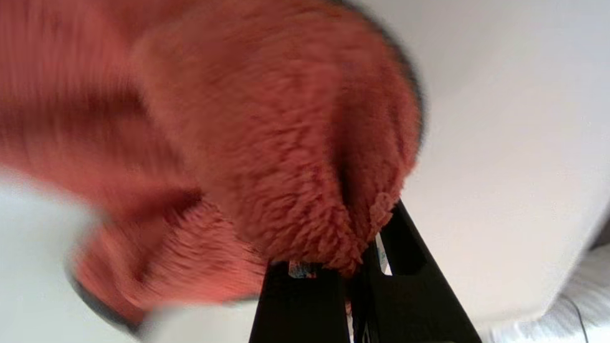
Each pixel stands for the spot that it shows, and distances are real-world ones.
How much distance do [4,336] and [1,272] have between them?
1.72 inches

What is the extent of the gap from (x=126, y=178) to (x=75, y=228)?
0.173 feet

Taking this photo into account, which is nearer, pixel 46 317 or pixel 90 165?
pixel 90 165

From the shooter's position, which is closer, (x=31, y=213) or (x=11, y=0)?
(x=11, y=0)

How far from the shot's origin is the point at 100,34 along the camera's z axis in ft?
0.350

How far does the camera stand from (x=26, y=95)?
11.3 cm

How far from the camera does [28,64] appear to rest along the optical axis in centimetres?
10.9

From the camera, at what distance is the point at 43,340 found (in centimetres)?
19.8

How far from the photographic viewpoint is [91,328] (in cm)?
19.6

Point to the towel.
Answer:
[252,130]

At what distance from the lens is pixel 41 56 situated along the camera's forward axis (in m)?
0.109

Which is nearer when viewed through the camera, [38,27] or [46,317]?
[38,27]

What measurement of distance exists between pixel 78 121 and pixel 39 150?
0.015 m

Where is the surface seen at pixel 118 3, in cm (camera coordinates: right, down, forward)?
(-4.9, -4.4, 10.4)

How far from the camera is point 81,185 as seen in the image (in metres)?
0.126

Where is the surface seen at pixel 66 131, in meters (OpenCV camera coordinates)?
(-0.071, -0.012, 0.118)

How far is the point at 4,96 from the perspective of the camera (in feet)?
0.370
